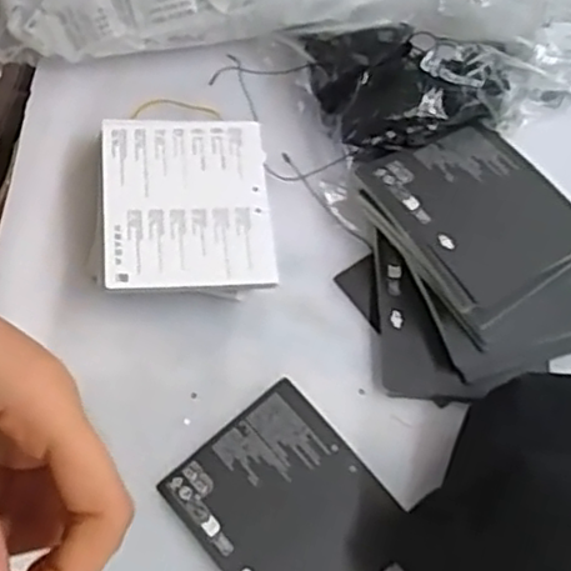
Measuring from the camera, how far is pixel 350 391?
17.32 inches

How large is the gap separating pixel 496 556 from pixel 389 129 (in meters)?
0.23

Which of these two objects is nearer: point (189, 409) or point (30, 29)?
point (189, 409)

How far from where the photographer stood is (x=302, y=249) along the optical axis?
47.1cm

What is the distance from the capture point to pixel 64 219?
45.5 cm

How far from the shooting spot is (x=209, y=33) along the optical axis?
1.580ft

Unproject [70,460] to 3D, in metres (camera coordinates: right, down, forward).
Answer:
(-0.063, 0.050, 0.229)

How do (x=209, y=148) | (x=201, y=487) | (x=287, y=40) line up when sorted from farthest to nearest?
(x=287, y=40) > (x=209, y=148) > (x=201, y=487)

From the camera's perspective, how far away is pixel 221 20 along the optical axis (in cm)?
47.4

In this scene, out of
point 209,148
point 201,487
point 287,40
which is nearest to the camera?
point 201,487

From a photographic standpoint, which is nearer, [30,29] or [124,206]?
[124,206]

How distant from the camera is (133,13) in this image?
46.2 cm

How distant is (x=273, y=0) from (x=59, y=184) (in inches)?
6.73

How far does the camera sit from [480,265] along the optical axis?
0.45 m

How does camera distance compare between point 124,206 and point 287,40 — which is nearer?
point 124,206

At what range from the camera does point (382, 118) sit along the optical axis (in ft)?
1.56

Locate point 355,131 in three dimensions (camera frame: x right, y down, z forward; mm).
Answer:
(40, -92, 477)

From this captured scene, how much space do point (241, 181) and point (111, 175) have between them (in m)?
0.07

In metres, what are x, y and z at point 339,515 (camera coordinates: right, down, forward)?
(0.024, 0.111, 0.411)

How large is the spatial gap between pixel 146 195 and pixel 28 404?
0.22 metres

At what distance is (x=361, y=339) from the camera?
0.45 m

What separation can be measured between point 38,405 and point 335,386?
233mm

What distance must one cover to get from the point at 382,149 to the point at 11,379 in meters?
0.31
